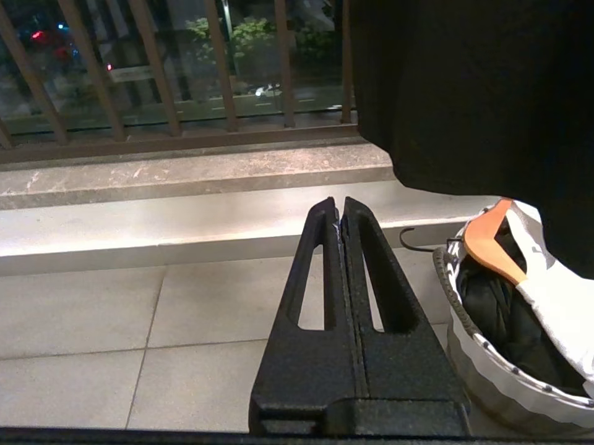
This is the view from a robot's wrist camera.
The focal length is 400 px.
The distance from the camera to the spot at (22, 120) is 0.90m.
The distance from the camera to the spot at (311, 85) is 0.88m.
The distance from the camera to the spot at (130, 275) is 1.03m.
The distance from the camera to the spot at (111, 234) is 0.99m.
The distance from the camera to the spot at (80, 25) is 0.74m.
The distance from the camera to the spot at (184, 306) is 0.96m.
